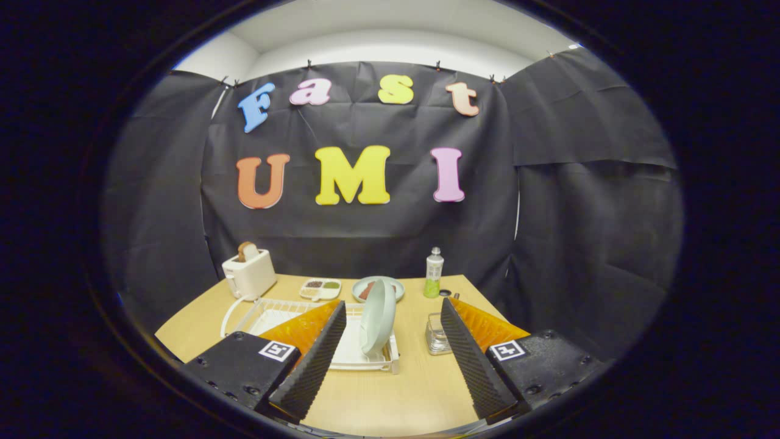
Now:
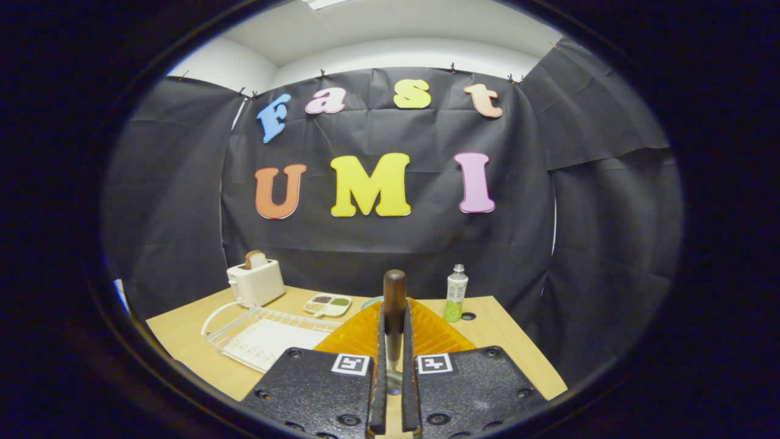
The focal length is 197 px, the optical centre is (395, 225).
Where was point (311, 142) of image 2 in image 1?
[295, 133]
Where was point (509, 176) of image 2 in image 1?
[478, 169]
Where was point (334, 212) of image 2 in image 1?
[318, 201]
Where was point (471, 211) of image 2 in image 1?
[443, 200]
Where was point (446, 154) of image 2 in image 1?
[423, 148]
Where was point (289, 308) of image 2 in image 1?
[286, 296]
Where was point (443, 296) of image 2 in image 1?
[423, 275]
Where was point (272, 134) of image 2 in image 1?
[254, 124]
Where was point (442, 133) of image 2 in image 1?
[420, 128]
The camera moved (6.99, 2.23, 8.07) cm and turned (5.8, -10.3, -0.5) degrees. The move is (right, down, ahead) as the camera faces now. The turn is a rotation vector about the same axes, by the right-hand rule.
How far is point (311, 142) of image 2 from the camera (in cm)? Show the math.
Same point in image 1: (295, 133)
Lens distortion: too large to triangulate
Depth by eye: about 78.8 cm
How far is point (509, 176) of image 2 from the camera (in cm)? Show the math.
Same point in image 1: (478, 169)
Lens distortion: too large to triangulate
Depth by eye: about 74.8 cm
